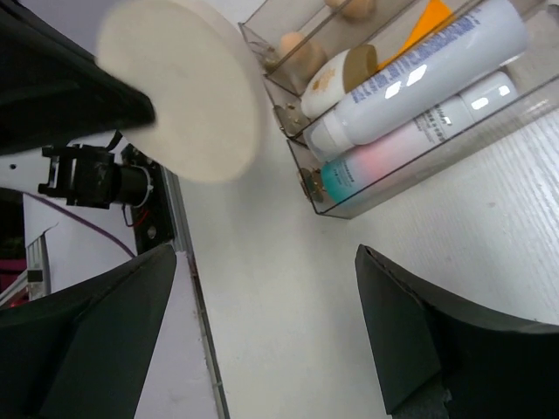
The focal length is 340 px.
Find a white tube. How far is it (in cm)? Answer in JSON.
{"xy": [487, 37], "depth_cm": 21.9}
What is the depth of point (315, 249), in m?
0.364
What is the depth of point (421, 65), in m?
0.237
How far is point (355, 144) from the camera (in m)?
0.279
